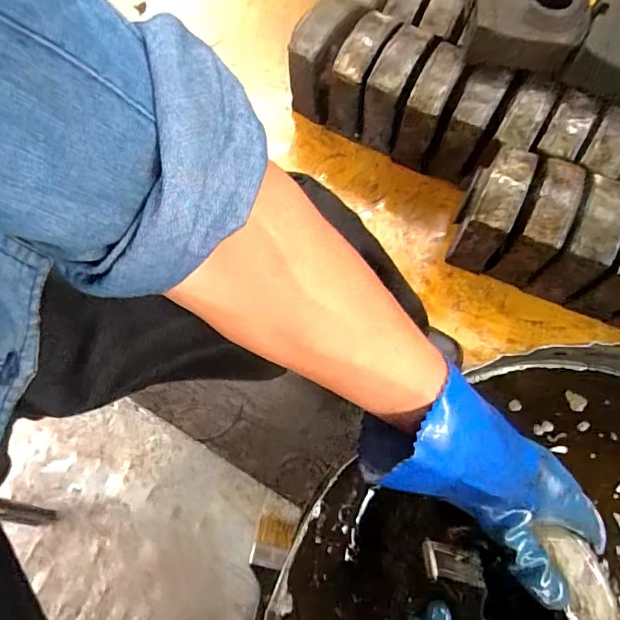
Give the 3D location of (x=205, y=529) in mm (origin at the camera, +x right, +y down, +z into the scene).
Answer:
(-167, 350, 738)

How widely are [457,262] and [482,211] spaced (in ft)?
0.550

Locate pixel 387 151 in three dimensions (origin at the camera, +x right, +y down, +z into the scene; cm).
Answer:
(16.2, -32.9, 101.1)

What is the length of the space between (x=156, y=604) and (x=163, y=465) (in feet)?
0.676

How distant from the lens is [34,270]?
23.3 cm

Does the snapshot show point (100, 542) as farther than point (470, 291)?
No

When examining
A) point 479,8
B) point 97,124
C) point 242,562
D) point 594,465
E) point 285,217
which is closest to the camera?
point 97,124

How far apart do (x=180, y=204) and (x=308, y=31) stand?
2.697 feet

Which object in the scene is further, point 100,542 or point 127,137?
point 100,542

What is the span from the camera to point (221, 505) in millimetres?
745

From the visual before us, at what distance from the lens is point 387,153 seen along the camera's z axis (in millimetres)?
1012

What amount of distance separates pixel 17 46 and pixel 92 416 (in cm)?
75.9

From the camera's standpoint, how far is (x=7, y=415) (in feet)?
0.806

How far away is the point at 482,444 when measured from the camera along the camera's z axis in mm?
320

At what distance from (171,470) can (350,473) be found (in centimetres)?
40.7

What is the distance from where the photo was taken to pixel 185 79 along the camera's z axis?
0.661ft

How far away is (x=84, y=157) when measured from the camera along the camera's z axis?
0.597 ft

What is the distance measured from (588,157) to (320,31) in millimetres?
528

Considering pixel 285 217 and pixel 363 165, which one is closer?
pixel 285 217

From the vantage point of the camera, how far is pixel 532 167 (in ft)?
2.615

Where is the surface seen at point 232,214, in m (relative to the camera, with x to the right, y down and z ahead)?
(-0.035, -0.043, 0.216)

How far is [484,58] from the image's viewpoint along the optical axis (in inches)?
32.92

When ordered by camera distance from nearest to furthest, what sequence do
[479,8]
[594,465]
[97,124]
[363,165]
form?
[97,124], [594,465], [479,8], [363,165]
